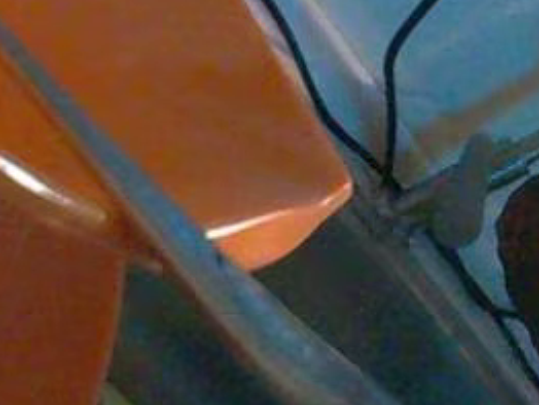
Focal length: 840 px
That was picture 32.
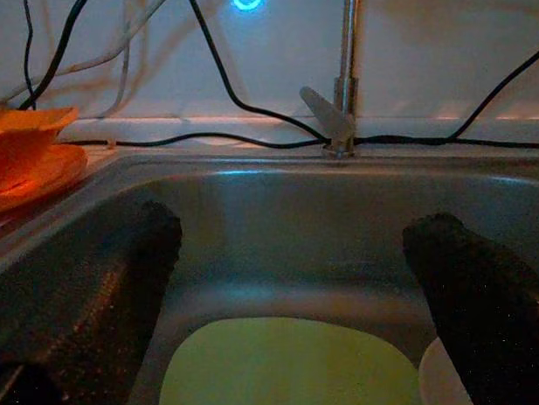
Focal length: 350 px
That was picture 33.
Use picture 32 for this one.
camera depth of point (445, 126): 53.1 cm
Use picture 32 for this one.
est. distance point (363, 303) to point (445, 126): 12.2 cm
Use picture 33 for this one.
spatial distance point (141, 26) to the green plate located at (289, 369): 39.7 cm
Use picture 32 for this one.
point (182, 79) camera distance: 19.1 cm
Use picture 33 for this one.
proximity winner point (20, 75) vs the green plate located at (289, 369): the green plate located at (289, 369)
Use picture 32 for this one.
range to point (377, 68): 50.5 cm
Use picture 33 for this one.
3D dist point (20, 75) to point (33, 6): 8.4 cm
